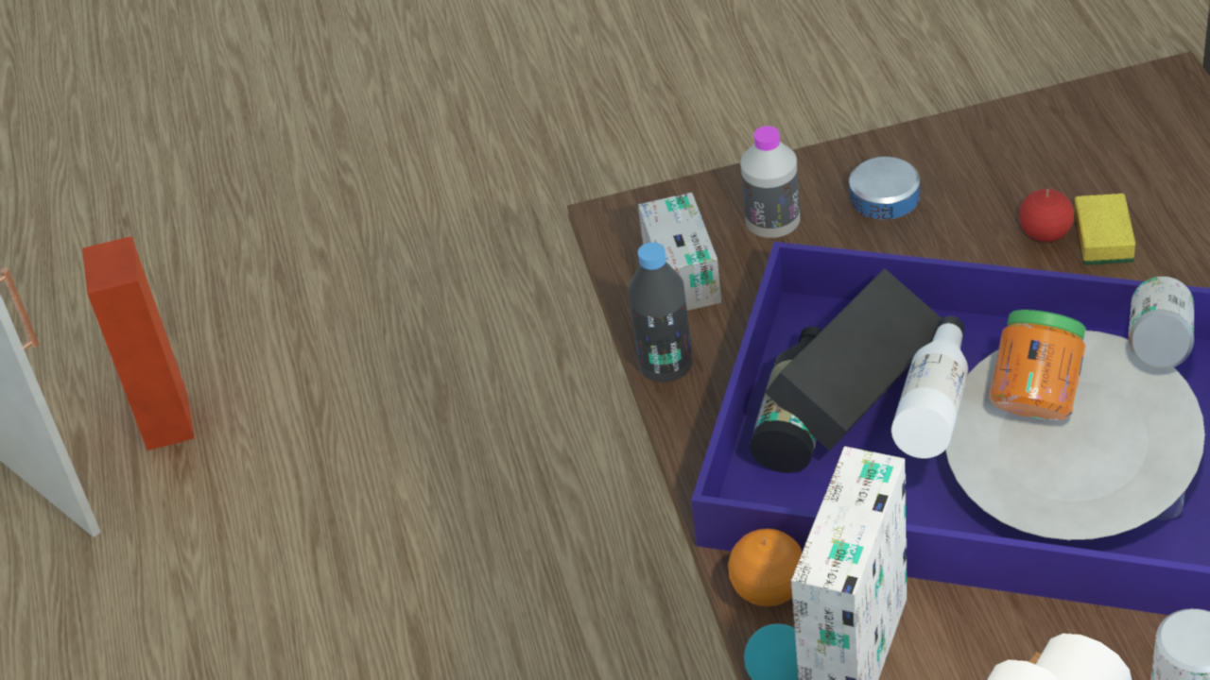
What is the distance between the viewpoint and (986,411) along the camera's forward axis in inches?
91.46

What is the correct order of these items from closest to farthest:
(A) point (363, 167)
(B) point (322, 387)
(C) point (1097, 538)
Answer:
(C) point (1097, 538) < (B) point (322, 387) < (A) point (363, 167)

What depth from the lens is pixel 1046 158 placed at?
105.35 inches

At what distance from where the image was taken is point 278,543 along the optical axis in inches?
133.05

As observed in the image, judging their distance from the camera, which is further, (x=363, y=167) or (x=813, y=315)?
(x=363, y=167)

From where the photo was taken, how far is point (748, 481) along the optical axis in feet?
7.718

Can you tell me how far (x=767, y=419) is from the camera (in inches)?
91.63

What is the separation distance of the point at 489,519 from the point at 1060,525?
1.323 m

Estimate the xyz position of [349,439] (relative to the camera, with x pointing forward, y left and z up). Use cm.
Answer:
(352.1, 41.5, -16.2)

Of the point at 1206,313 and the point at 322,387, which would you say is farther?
the point at 322,387

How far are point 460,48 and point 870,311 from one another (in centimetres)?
200.8

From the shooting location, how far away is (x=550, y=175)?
3.935 meters

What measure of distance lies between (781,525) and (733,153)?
1.768 m

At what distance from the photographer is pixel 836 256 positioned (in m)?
2.490

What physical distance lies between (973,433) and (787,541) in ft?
0.830

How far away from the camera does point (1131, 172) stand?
103.98 inches

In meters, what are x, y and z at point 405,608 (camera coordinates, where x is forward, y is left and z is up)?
(3.261, 0.301, -0.405)
